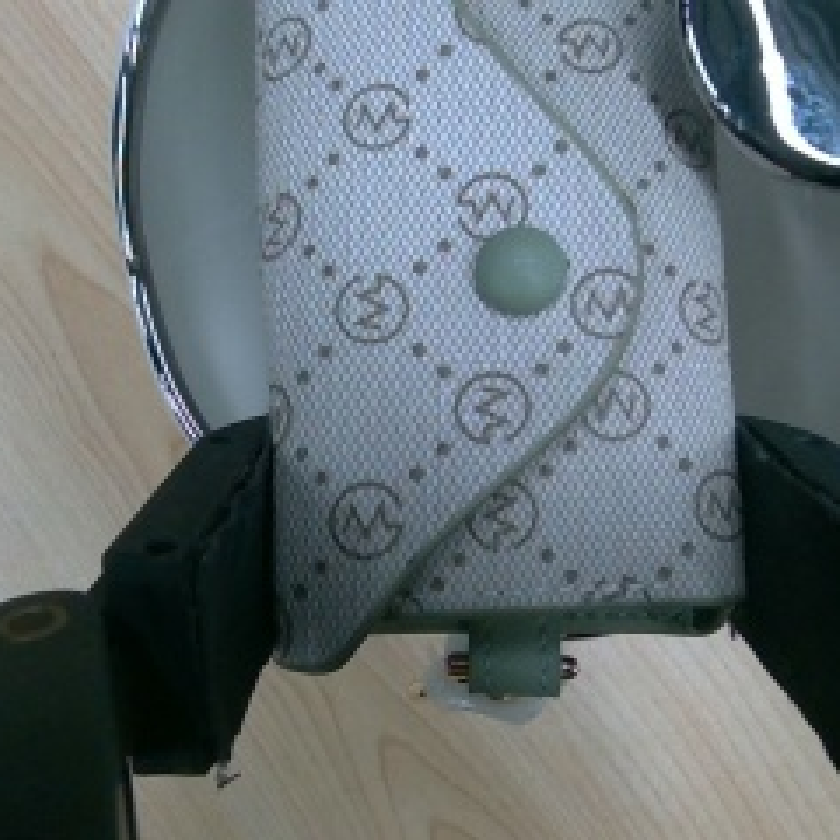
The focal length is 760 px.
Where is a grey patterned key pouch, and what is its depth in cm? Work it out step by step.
Location: (491, 243)
Edges: (275, 353), (723, 335)
Apparent size = √((723 − 275)² + (353 − 335)²) = 448 px
Physical size ≈ 5.1 cm
Distance = focal length × physical size / apparent size = 760 × 5.1 / 448 = 8.7 cm
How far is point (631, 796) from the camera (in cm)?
21.6
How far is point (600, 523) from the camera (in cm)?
8.4
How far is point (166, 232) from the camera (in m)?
0.129
